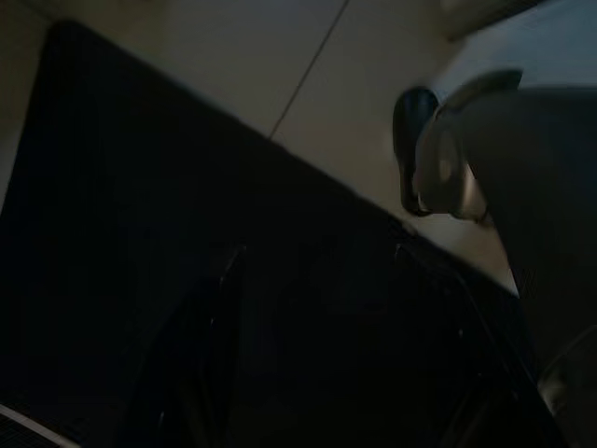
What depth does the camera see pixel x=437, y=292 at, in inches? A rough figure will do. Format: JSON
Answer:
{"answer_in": 3}
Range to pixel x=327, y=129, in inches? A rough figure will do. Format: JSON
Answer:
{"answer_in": 24}
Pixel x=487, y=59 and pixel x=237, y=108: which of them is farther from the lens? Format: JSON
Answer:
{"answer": "pixel x=237, y=108"}
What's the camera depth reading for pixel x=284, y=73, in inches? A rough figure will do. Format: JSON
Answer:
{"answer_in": 23}
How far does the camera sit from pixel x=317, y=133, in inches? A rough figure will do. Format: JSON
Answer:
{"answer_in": 24}
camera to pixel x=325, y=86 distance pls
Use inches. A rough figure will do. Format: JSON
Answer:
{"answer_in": 23}
